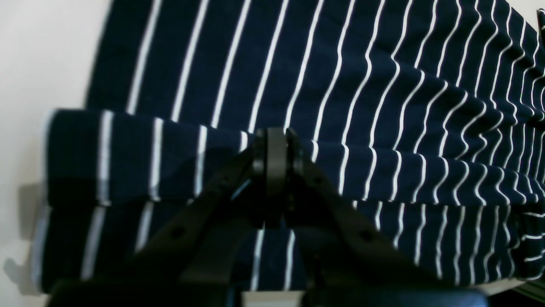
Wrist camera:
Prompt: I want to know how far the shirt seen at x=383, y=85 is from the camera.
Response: About 20.9 cm.

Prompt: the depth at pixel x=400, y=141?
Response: Looks like 22.6 cm.

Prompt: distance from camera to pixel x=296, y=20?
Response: 17.7 cm, roughly.

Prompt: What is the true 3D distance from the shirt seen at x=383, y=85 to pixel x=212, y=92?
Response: 15.1 cm or so.

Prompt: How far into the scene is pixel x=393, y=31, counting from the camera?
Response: Looks like 20.9 cm.

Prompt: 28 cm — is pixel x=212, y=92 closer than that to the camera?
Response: Yes

